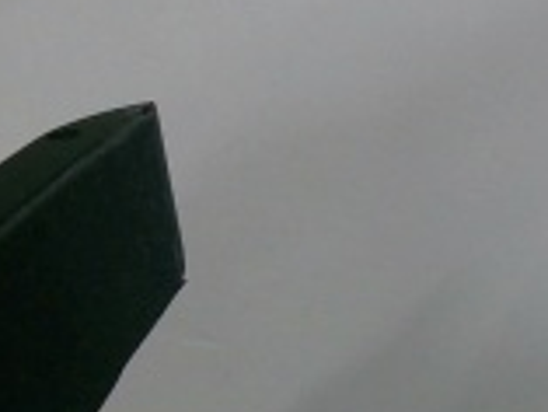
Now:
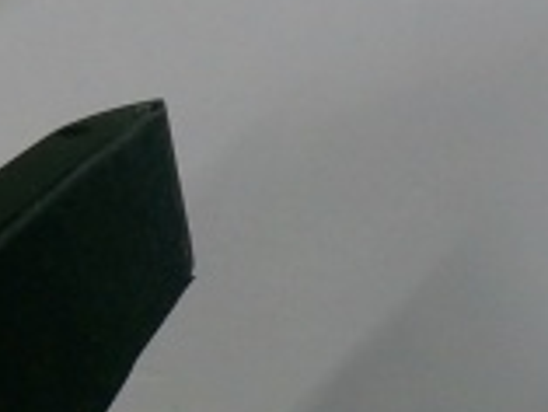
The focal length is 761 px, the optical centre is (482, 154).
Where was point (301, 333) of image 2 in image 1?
[349, 318]
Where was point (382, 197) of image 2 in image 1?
[435, 199]
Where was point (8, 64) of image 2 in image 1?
[76, 24]
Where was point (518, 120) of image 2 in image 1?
out of view
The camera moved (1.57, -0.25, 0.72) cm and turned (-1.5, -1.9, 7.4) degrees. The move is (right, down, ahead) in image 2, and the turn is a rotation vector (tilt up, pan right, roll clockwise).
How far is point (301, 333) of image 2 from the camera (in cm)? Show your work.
In image 1: (349, 318)
Lens distortion: small
Corrected for the turn = (349, 318) rotated by (1.5, 1.9, -7.4) degrees = (396, 311)
Shift in x = 396 - 301 = 95 px
Pixels from centre = 396 - 482 = -86 px
Depth = (focal length * move right - pixels from centre * move ahead) / shift = (761 * 1.57 - (-86) * 0.72) / 95 = (1194.77 - (-61.92)) / 95 = 1256.69 / 95 = 13.2 cm
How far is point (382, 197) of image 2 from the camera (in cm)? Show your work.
In image 1: (435, 199)
Lens distortion: small
Corrected for the turn = (435, 199) rotated by (1.5, 1.9, -7.4) degrees = (465, 183)
Shift in x = 465 - 382 = 83 px
Pixels from centre = 465 - 482 = -17 px
Depth = (focal length * move right - pixels from centre * move ahead) / shift = (761 * 1.57 - (-17) * 0.72) / 83 = (1194.77 - (-12.24)) / 83 = 1207.01 / 83 = 14.5 cm
